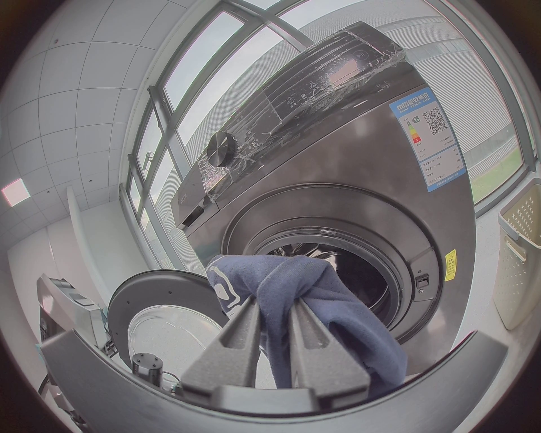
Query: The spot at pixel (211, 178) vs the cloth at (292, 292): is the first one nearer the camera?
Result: No.
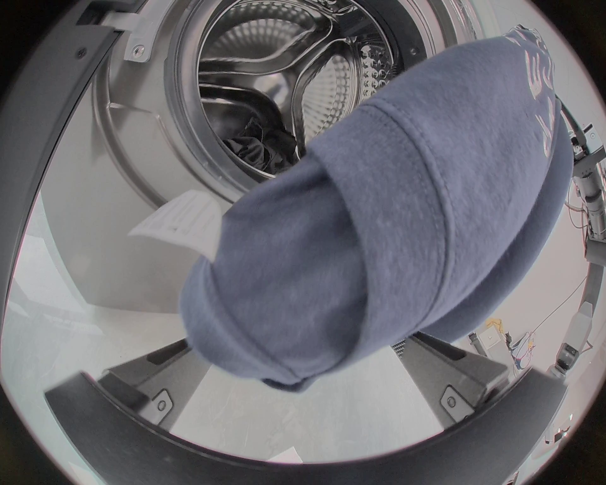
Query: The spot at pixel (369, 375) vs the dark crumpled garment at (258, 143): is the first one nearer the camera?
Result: No.
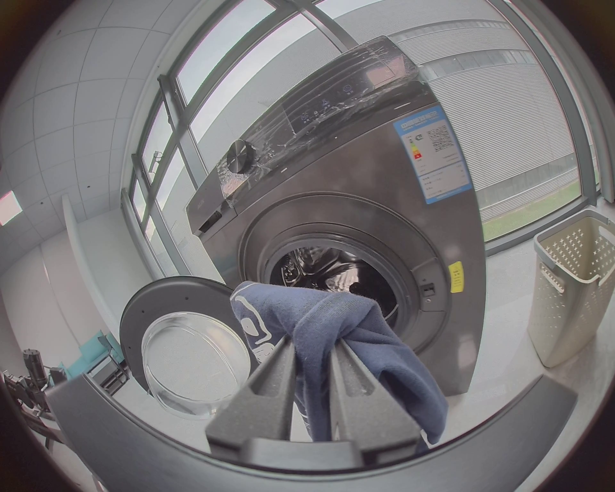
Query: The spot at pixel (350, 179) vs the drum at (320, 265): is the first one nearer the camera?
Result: Yes.
